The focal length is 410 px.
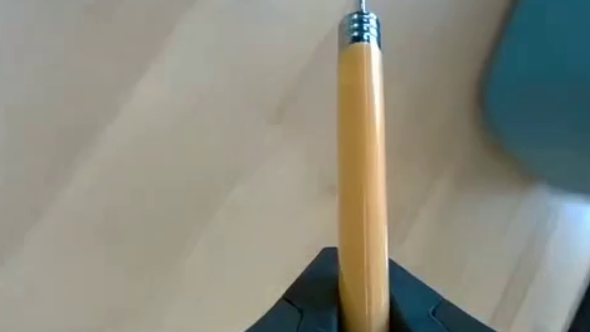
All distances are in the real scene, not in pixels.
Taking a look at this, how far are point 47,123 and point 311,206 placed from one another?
103 millimetres

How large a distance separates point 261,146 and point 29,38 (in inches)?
3.27

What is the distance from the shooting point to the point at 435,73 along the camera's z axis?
0.21 m

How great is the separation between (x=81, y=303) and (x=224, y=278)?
5.1cm

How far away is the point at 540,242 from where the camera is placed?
10.48 inches

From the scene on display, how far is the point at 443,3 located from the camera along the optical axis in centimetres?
21.1

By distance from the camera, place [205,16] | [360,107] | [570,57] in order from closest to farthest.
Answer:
[360,107] < [205,16] < [570,57]

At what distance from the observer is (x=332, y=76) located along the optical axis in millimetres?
181

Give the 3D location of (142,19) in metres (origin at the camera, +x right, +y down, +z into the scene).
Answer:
(-0.052, -0.050, 0.144)

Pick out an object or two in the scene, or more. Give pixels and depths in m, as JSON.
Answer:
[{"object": "orange wooden handle", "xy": [361, 127], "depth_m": 0.081}, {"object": "metal collar", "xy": [359, 27], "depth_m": 0.088}]

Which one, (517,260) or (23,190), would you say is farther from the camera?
(517,260)

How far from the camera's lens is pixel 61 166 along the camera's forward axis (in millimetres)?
134

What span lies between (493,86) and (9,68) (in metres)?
0.22

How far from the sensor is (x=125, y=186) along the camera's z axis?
143 mm

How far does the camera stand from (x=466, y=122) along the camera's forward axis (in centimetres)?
22.4

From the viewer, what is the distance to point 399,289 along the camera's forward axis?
0.08 meters

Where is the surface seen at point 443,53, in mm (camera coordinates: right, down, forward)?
(77, -58, 213)

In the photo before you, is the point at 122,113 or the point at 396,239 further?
the point at 396,239
